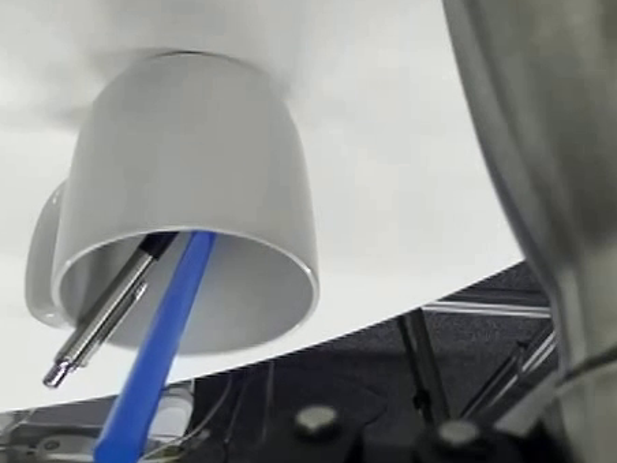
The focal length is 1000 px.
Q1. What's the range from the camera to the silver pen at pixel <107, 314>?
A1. 39.4 cm.

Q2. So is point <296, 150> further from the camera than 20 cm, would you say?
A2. Yes.

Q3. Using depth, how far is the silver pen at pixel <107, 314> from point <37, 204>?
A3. 14.5 cm.

